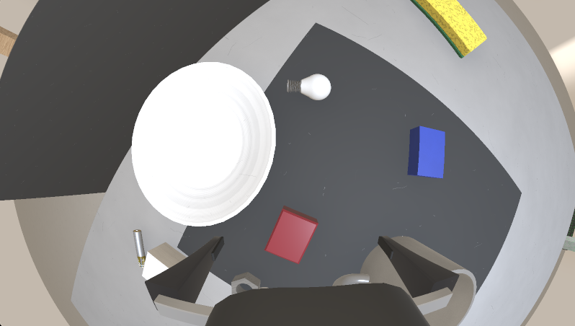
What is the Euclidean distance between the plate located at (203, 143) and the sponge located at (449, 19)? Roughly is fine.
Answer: 325 mm
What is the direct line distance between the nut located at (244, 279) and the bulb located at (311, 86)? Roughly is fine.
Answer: 180 mm
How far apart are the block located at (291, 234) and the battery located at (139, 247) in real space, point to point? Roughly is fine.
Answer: 176 mm
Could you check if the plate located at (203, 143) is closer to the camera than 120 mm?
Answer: no
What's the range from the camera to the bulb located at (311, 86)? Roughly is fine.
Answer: 162 mm
